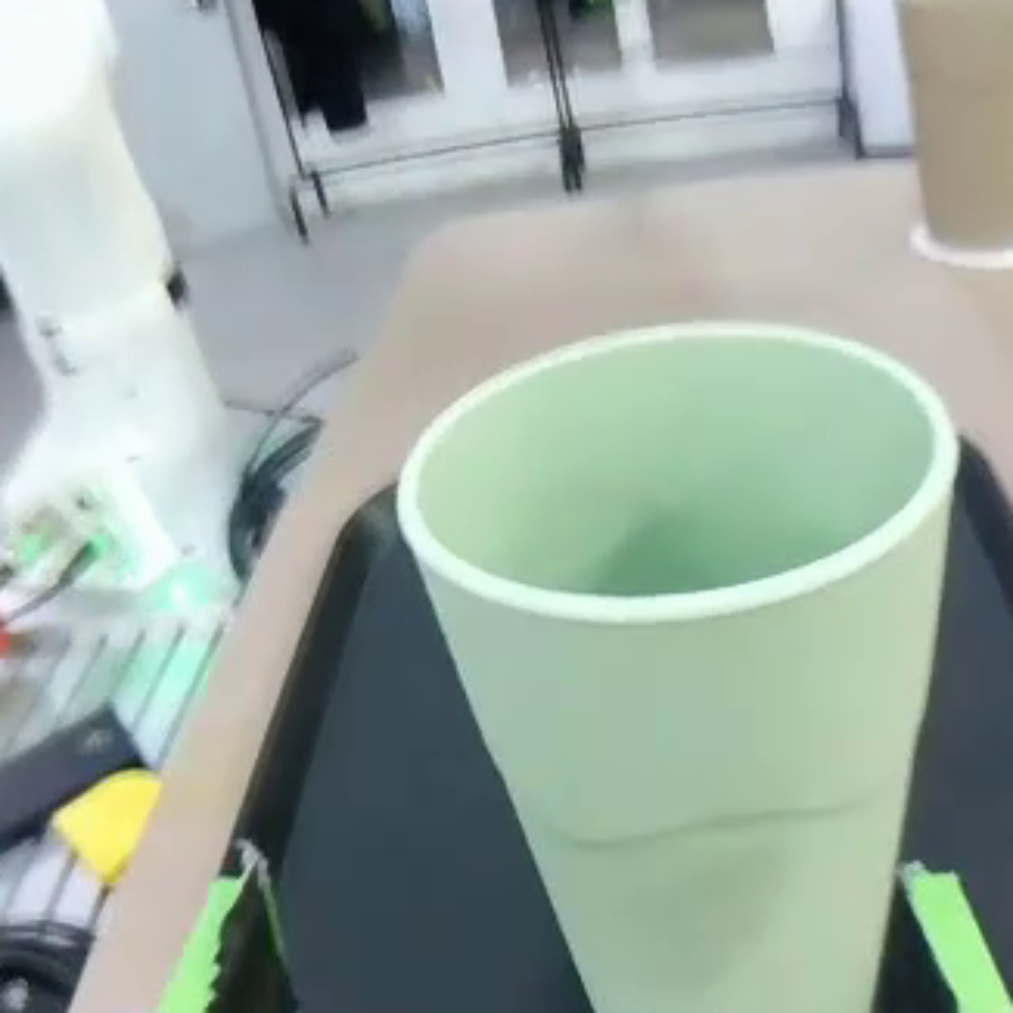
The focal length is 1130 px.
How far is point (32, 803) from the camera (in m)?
0.571
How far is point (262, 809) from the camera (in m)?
0.338
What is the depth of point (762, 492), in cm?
21.6
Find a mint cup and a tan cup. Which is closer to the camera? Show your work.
Mint cup: pixel (675, 529), depth ≈ 22.4 cm
Tan cup: pixel (967, 32), depth ≈ 54.6 cm
Depths: 22.4 < 54.6
Answer: mint cup
